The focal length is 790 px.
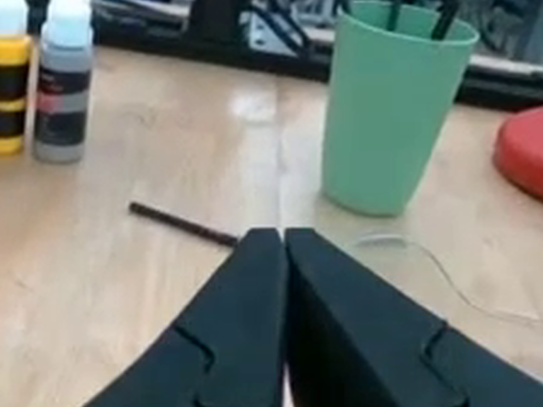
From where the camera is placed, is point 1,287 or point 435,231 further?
point 435,231

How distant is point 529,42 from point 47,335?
8.080ft

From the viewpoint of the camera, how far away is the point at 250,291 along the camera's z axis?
8.5 cm

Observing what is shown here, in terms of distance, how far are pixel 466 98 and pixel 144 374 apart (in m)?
0.722

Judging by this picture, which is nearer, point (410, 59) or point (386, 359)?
point (386, 359)

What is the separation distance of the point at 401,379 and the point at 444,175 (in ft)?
1.793

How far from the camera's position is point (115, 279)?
1.324ft

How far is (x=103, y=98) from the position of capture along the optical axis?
23.93 inches

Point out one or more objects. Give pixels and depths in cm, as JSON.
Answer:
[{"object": "green cup", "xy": [396, 110], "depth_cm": 47.6}]

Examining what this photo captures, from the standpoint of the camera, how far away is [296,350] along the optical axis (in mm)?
93

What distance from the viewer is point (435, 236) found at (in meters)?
0.512

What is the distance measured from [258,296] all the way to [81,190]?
410 millimetres

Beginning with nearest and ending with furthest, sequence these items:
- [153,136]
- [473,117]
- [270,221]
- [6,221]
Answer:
[6,221], [270,221], [153,136], [473,117]

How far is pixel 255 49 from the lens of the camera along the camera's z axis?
721mm

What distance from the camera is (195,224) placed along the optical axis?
1.508 ft

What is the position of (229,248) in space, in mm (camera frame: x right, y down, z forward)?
(-25, 25, 452)

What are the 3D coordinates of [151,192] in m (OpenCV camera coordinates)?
(-0.076, -0.007, 0.493)

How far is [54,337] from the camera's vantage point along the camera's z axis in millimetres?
357
